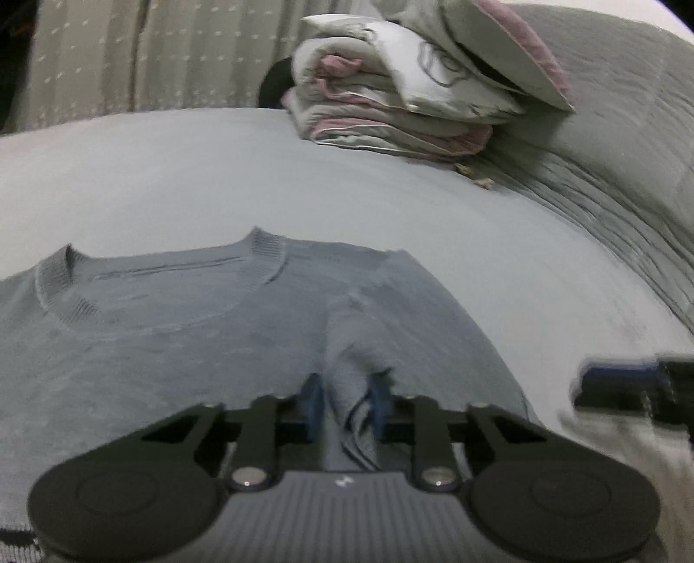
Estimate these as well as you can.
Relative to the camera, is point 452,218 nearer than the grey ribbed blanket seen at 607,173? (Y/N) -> Y
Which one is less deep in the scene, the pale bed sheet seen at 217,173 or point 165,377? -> Point 165,377, I think.
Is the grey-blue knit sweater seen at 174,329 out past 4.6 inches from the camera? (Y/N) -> Y
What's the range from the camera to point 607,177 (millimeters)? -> 450 millimeters.
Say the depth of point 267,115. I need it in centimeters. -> 86.1 centimeters.
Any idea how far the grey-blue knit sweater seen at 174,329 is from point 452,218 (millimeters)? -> I'd say 341 millimeters.
